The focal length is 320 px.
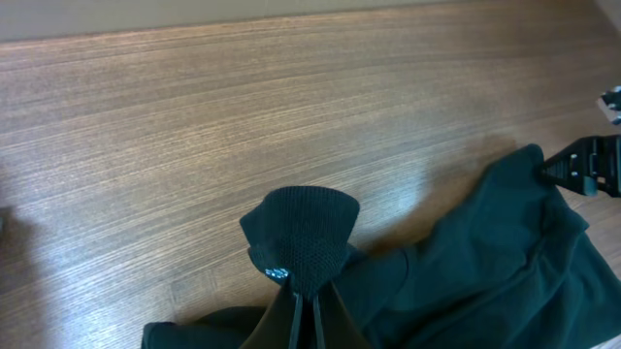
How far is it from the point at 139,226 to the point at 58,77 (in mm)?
178

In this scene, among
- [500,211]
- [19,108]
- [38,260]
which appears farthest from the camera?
[500,211]

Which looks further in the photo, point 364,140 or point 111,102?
point 364,140

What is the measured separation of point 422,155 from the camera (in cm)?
40.4

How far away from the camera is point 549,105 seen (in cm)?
51.2

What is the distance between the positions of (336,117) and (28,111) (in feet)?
1.029

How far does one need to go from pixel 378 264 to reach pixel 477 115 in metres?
0.289

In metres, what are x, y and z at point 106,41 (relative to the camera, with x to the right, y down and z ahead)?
(-0.224, -0.147, 0.341)

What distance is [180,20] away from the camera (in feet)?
1.189

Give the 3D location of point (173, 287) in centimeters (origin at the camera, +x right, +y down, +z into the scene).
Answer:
(-12.2, 9.9, 27.7)

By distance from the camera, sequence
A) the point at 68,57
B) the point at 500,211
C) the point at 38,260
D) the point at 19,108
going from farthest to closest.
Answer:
1. the point at 500,211
2. the point at 68,57
3. the point at 19,108
4. the point at 38,260

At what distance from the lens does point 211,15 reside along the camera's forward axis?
37.1 centimetres

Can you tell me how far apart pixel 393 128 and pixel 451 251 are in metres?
0.164

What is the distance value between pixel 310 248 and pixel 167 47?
0.360m

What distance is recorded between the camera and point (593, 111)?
53.8cm

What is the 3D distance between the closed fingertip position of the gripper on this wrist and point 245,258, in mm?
222

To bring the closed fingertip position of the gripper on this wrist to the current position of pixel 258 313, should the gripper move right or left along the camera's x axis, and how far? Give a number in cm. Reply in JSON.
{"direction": "left", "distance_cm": 4.7}

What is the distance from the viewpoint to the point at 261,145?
34.9 cm

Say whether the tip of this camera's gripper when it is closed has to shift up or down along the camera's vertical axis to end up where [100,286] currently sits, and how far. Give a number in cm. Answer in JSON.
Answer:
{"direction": "down", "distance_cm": 6.0}

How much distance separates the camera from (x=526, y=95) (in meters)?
0.504

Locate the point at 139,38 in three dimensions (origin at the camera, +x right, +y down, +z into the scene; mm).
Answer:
(-194, -155, 353)

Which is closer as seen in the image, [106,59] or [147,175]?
[147,175]

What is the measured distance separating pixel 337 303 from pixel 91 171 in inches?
12.12

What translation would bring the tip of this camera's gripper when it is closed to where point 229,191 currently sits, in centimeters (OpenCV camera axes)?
(-8.2, -1.7, 22.6)

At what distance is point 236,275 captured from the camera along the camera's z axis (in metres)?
0.295

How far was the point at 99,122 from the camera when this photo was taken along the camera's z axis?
310mm

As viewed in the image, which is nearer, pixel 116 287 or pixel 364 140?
pixel 116 287
